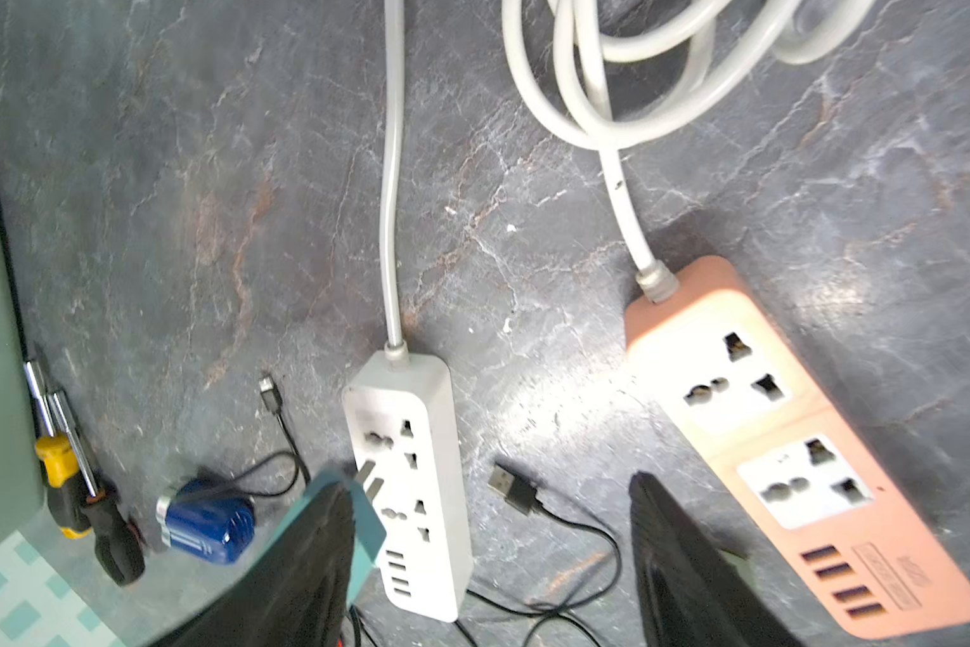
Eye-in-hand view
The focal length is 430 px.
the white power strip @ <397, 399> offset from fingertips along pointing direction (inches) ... 4.0
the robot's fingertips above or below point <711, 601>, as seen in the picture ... above
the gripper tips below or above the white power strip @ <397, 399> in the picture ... below
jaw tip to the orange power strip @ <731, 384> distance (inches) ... 4.4
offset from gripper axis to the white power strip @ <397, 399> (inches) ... left 1.8 / down 2.3
